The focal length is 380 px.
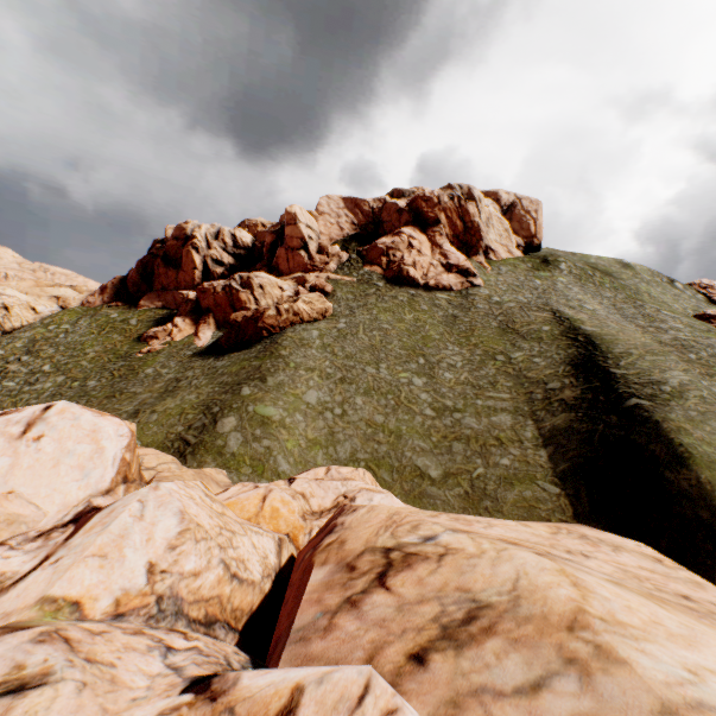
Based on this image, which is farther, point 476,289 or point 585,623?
point 476,289

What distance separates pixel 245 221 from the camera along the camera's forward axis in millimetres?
61313

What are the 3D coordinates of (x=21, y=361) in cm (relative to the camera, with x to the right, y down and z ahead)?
(-3401, 37, 3874)

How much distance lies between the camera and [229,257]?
182 ft

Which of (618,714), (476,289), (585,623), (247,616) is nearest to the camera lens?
(618,714)

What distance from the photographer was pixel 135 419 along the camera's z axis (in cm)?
2629

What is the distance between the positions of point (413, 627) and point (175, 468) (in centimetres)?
1912

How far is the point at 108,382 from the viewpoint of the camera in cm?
3383

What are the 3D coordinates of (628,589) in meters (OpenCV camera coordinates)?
(4.29, 3.67, 5.93)

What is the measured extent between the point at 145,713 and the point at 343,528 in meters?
5.95

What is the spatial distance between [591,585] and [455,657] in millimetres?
2200

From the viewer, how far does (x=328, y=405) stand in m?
27.6

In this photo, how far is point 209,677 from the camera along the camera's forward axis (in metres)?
4.57

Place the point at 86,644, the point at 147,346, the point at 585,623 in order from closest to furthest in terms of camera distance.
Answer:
1. the point at 585,623
2. the point at 86,644
3. the point at 147,346

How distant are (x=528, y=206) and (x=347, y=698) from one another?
71.1 m

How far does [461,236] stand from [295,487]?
4806 cm

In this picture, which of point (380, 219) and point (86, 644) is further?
point (380, 219)

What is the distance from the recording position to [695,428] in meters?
19.1

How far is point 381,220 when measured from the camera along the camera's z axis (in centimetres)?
5570

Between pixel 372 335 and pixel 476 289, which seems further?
pixel 476 289

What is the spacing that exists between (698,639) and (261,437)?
21996mm

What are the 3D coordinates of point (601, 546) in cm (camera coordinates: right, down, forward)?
(654, 507, 1007)

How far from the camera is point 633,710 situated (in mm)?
3350
